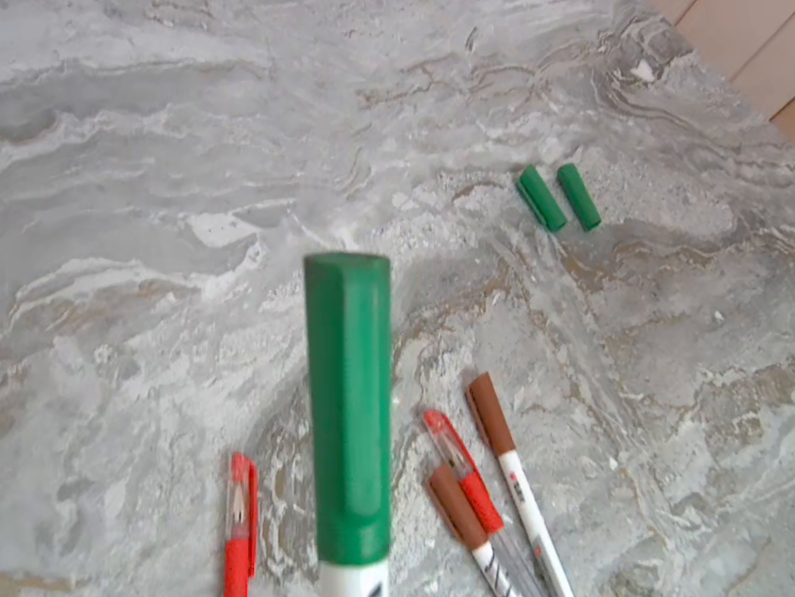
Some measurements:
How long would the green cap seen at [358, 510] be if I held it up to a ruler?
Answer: roughly 1.3 inches
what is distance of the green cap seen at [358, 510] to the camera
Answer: roughly 2.8 inches
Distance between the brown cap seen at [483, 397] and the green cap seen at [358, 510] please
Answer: roughly 10.5 inches
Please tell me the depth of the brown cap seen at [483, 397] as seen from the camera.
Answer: roughly 13.0 inches
